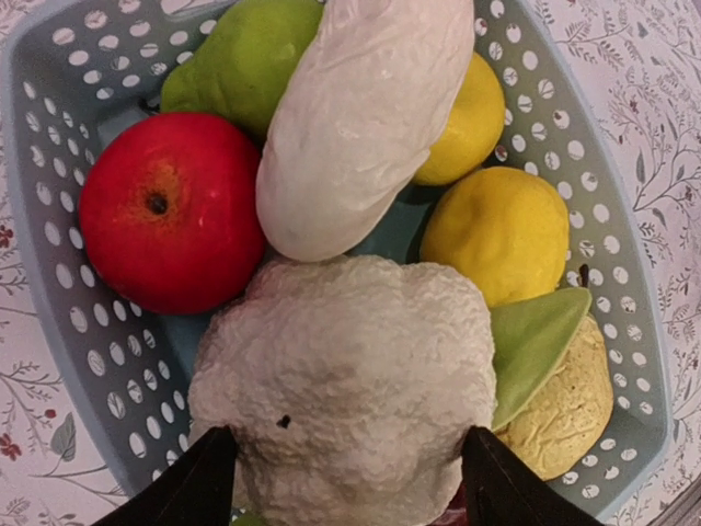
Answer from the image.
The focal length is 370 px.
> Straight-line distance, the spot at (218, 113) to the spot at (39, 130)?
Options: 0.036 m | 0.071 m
0.071 m
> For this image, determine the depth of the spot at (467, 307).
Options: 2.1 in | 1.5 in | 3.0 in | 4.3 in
4.3 in
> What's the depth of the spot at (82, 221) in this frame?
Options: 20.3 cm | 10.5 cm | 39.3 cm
10.5 cm
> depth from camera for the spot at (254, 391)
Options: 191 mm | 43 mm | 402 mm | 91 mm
91 mm
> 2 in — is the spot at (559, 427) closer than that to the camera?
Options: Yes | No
No
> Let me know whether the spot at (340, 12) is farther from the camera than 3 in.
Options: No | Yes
Yes
